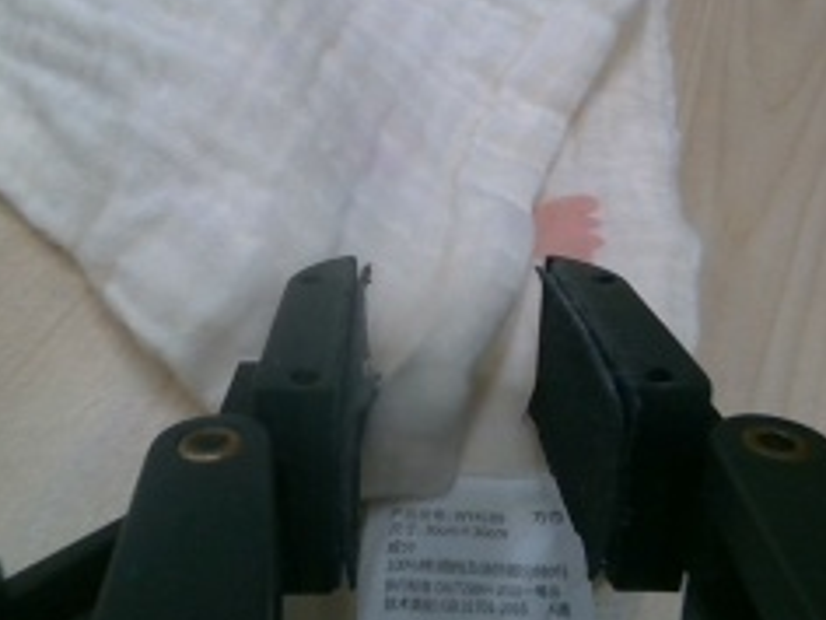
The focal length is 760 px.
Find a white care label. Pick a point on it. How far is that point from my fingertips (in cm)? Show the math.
Where the fingertips would meet: pixel (443, 324), depth ≈ 11.4 cm
White care label: pixel (470, 597), depth ≈ 7.8 cm
Ahead = object depth - fingertip depth = 7.8 - 11.4 = -3.6 cm
Right of the fingertips ≈ 0.0 cm
Down from the fingertips ≈ 2.6 cm
Distance = sqrt(ahead^2 + right^2 + down^2) = sqrt((-3.6)^2 + 0.0^2 + 2.6^2) = 4.4 cm
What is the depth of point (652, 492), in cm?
7.2
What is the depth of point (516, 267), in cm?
11.2
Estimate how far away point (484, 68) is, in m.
0.152
